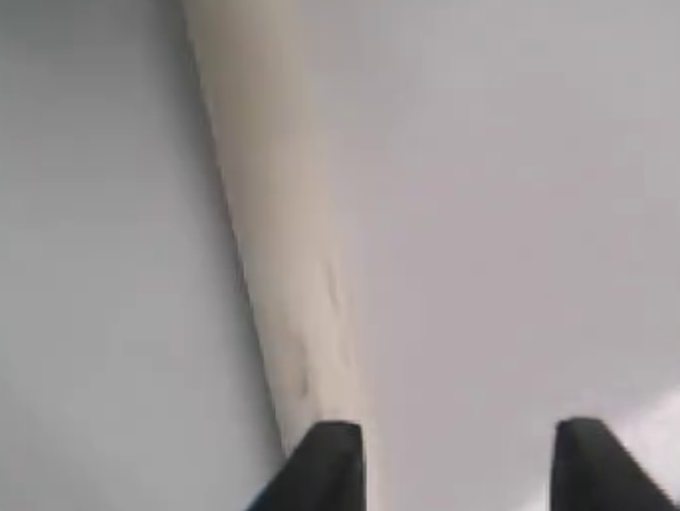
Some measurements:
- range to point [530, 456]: 17.2 centimeters.
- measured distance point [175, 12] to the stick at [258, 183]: 2.7 centimeters.
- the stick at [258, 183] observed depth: 14.9 centimeters.
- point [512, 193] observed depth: 15.3 centimeters.
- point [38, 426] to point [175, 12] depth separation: 2.5 centimeters.
